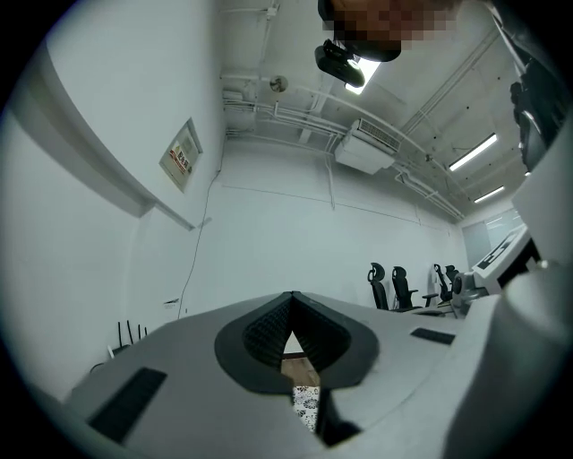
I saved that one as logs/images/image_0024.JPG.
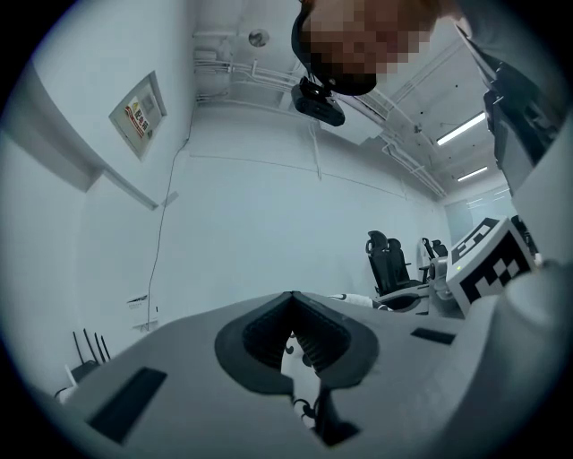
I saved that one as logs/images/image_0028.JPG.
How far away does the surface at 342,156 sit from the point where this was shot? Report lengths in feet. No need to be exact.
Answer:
6 feet
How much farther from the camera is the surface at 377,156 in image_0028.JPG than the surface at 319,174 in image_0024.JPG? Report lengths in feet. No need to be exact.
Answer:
1 foot
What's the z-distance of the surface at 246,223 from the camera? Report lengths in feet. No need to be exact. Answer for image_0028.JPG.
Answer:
4 feet
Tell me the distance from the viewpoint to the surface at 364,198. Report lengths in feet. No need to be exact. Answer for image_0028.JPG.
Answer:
6 feet
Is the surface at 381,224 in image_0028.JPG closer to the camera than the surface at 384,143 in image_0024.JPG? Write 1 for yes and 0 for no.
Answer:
0
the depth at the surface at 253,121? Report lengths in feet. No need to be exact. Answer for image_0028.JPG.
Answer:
5 feet
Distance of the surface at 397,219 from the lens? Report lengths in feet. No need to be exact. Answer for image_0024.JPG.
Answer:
7 feet
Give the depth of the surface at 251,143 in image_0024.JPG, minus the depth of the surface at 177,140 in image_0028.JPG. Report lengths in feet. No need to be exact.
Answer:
3 feet
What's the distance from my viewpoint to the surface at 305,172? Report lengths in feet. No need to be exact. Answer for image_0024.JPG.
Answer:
6 feet
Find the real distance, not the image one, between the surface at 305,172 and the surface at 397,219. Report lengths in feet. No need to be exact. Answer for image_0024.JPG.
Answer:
6 feet
